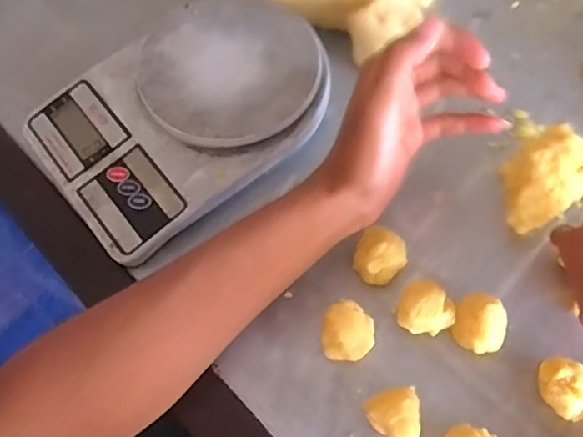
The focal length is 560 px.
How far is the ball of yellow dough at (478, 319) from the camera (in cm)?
36.5
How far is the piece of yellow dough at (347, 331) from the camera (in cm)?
36.4
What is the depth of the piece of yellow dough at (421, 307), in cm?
36.8
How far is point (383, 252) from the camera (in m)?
0.37
